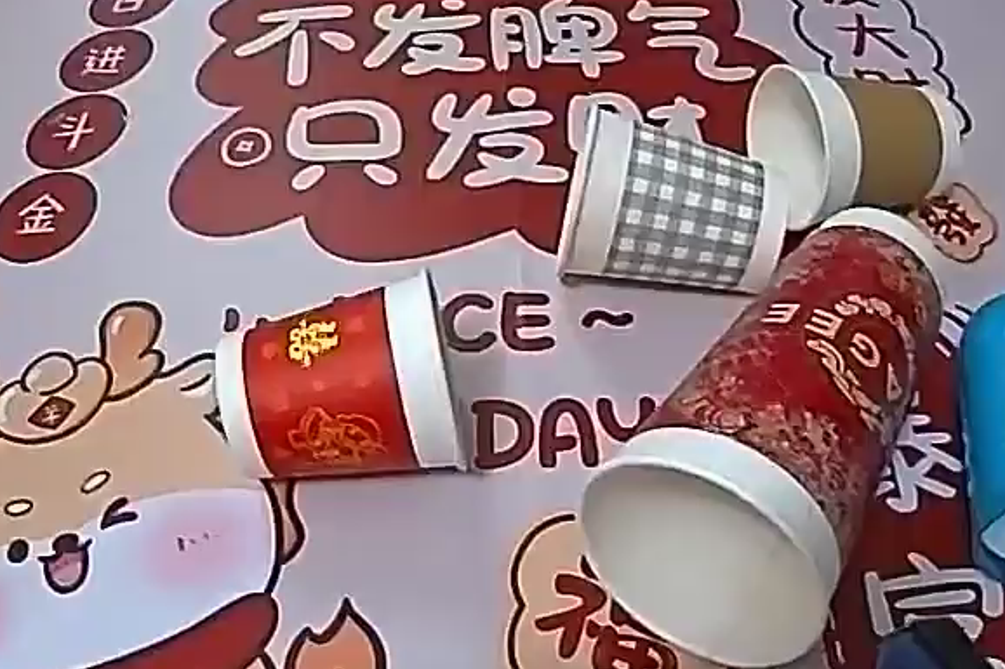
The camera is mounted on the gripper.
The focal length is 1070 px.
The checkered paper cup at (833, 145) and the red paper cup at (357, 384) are 23 centimeters apart.
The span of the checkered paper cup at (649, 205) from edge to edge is 6 centimeters.
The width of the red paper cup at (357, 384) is 8 centimeters.
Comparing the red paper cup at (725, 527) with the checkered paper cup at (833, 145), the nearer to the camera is the red paper cup.
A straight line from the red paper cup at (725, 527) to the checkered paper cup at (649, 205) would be 13 centimeters long.
